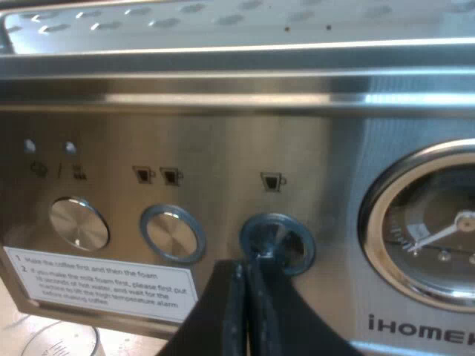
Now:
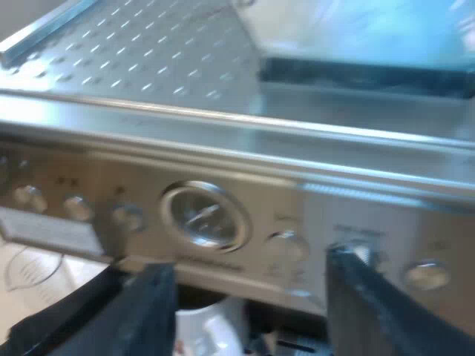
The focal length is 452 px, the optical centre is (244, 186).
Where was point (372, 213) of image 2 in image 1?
out of view
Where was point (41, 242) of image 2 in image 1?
[86, 311]
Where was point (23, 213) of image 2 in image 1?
[60, 257]
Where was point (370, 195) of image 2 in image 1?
out of view
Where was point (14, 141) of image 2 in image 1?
[57, 98]
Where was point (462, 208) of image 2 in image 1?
out of view
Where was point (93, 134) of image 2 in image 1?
[233, 55]
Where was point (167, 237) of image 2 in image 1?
[353, 286]
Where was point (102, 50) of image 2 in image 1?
out of view
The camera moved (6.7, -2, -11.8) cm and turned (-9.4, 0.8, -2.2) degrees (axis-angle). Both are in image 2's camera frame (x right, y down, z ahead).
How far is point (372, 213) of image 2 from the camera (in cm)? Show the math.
Match in image 1: out of view, so can't triangulate
Estimated depth ≈ 18.6 cm
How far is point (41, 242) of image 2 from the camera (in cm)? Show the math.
Match in image 1: (86, 311)
Lens distortion: small
Without the rotation = (86, 311) rotated by (9.4, -0.8, 2.2) degrees = (81, 228)
Parallax in x = 81 - 41 = 40 px
Pixels from centre = 81 - 244 = -163 px
Depth = (focal length · move right - pixels from centre · move ahead) / parallax = (452 · 6.7 - (-163) · (-11.8)) / 40 = (3028.4 - 1923.4) / 40 = 1105 / 40 = 27.6 cm
